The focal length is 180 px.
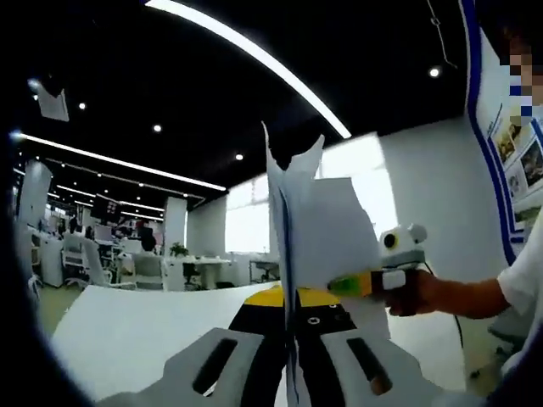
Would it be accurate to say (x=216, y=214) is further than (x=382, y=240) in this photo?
Yes

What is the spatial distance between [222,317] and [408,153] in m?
2.736

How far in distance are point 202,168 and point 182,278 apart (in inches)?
106.66

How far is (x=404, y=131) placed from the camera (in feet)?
6.925

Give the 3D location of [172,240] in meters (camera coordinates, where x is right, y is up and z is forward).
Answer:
(-3.698, -1.162, 4.784)

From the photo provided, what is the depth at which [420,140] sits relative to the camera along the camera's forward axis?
1.925 meters

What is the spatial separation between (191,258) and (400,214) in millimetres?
3715

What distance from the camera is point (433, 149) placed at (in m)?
1.777

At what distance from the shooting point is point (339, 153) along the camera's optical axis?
285.7cm

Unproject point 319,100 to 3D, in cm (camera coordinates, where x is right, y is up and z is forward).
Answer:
(35.1, 115.4, 172.7)

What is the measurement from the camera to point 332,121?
2.084 metres

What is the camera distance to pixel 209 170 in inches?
166.42

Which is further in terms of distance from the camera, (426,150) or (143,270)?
(426,150)

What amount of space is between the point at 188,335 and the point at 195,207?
7203mm

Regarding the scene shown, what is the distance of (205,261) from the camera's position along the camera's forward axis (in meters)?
2.955

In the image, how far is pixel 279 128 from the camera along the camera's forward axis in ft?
9.391

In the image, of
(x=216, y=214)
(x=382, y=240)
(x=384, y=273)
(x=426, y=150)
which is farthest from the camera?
(x=216, y=214)
